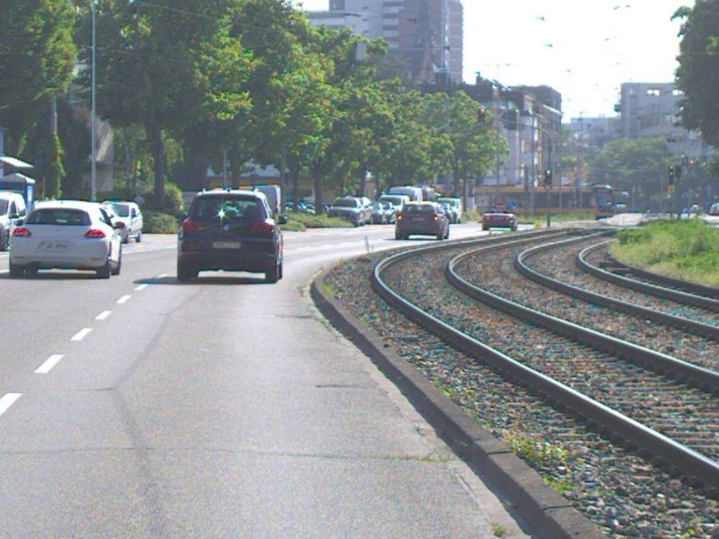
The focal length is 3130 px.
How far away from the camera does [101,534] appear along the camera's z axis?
46.7 ft

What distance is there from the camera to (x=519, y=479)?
1709 cm

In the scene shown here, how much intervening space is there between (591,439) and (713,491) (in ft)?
12.6

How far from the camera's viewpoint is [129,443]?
19384 mm

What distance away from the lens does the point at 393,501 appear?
16149 millimetres

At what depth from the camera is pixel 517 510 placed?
51.9ft

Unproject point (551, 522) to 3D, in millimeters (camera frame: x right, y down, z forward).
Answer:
(916, 1196, 14995)

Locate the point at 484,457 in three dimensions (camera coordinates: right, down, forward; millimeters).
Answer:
(751, 1120, 18874)

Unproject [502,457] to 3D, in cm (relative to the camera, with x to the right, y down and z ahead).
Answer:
(83, 108, 1815)

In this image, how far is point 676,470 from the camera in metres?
18.6

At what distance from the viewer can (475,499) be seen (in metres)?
16.3

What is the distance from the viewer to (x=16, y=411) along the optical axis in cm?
2176

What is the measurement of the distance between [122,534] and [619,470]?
4.70 meters

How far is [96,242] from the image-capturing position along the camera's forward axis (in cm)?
5457
